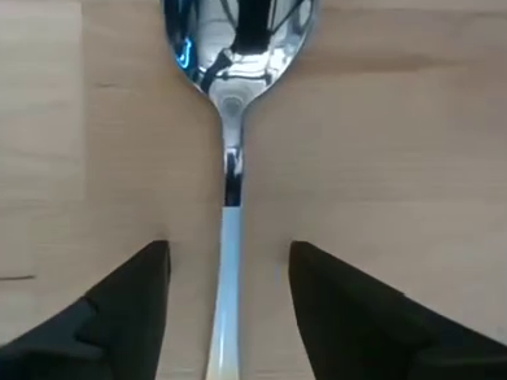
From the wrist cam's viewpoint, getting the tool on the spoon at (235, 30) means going up.
